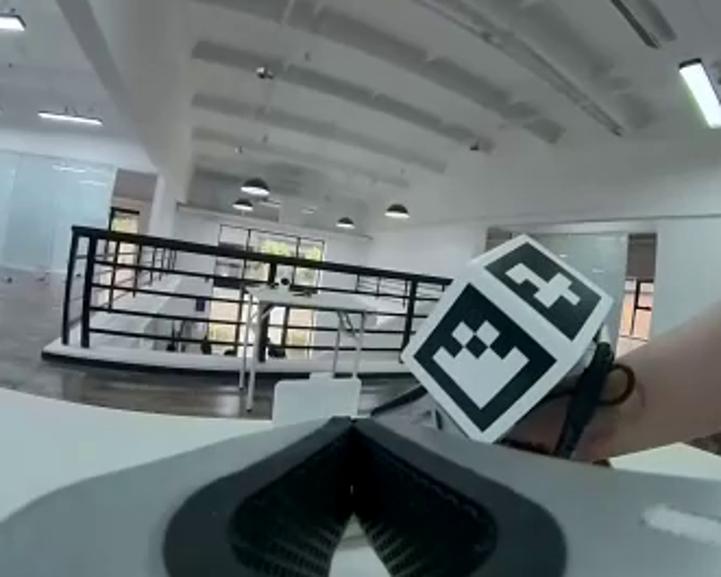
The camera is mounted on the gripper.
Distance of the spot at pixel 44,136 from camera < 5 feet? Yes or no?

No

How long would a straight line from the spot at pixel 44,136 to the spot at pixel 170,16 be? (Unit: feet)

11.2

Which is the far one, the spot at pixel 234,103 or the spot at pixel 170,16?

spot at pixel 234,103

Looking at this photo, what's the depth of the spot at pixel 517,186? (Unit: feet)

15.8

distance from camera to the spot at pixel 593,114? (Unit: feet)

10.3

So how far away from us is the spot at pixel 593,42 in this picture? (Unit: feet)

7.2

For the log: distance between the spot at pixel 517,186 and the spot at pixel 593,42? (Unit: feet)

8.8

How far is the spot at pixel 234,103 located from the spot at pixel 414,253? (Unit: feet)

12.6

